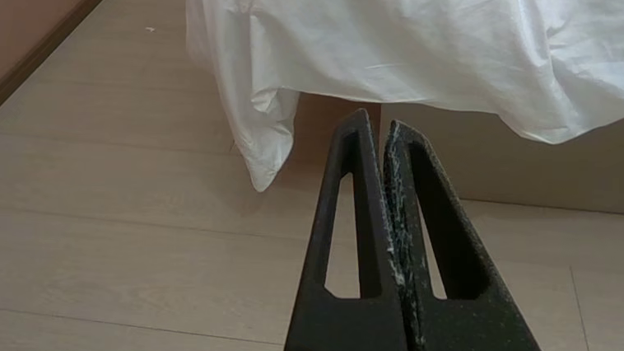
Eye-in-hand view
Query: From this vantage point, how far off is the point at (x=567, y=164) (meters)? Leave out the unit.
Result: 0.868
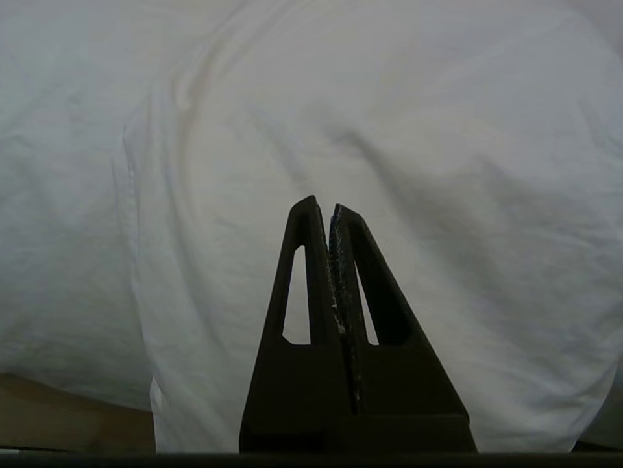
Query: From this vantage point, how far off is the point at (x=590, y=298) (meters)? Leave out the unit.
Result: 0.251
